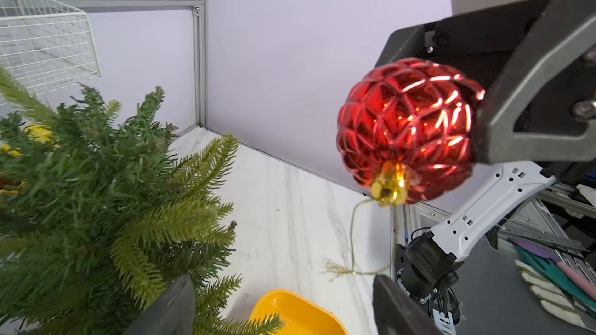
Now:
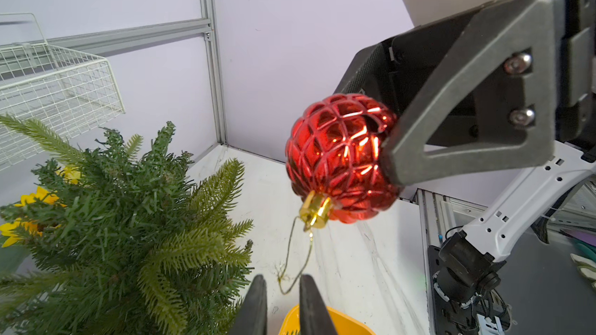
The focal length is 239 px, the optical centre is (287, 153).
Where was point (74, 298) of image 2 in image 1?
[35, 267]
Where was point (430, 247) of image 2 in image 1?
[397, 246]
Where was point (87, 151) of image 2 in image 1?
[62, 106]
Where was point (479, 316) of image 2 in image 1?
[434, 311]
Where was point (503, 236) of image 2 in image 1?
[466, 238]
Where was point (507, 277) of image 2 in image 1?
[465, 276]
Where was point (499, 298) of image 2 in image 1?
[453, 296]
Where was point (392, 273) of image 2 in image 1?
[360, 267]
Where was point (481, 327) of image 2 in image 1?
[436, 320]
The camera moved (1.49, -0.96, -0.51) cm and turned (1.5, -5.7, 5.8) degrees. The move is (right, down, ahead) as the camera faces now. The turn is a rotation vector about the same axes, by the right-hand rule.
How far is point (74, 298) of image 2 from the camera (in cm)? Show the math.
Same point in image 1: (35, 267)
Lens distortion: small, but non-square pixels can throw off triangulation
Depth by eye ≈ 17.2 cm
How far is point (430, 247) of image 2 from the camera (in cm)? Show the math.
Same point in image 1: (397, 246)
Lens distortion: small
Corrected for the turn = (397, 246) rotated by (-1.5, 5.7, -5.8) degrees = (439, 245)
Shift in x = 439 − 430 = 9 px, too small to triangulate
Depth by eye ≈ 59.2 cm
